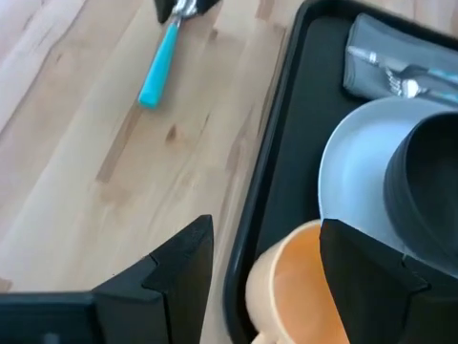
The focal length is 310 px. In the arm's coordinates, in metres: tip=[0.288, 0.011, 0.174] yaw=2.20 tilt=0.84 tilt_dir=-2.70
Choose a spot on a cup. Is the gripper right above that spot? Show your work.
Cup: at (292, 311)
Where the gripper would land: (210, 290)
Offset right in the image ≈ 0.067 m
Offset up in the image ≈ -0.017 m
Image right, in the arm's axes = (cos(yaw), sin(yaw)) = (cos(2.20), sin(2.20)) = (-0.589, 0.808)
Image up, in the arm's axes = (-sin(yaw), cos(yaw)) = (-0.808, -0.589)
Move = offset right * image right + offset up * image up = 0.067 * (-0.589, 0.808) + (-0.017) * (-0.808, -0.589) = (-0.026, 0.064) m
Target = tip + move = (0.288, 0.011) + (-0.026, 0.064) = (0.262, 0.075) m
Distance to move = sqrt((-0.026)^2 + 0.064^2) = 0.069 m
Lined up (within 0.02 m)? 0.069 >= 0.02, so no
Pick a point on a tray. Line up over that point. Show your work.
Tray: at (311, 101)
Where the gripper would land: (210, 290)
Offset right in the image ≈ 0.107 m
Offset up in the image ≈ 0.207 m
Image right, in the arm's axes = (cos(yaw), sin(yaw)) = (cos(2.20), sin(2.20)) = (-0.589, 0.808)
Image up, in the arm's axes = (-sin(yaw), cos(yaw)) = (-0.808, -0.589)
Move = offset right * image right + offset up * image up = 0.107 * (-0.589, 0.808) + 0.207 * (-0.808, -0.589) = (-0.230, -0.035) m
Target = tip + move = (0.288, 0.011) + (-0.230, -0.035) = (0.058, -0.024) m
Distance to move = sqrt((-0.230)^2 + (-0.035)^2) = 0.233 m
Lined up to begin with (within 0.02 m)? 0.233 >= 0.02, so no
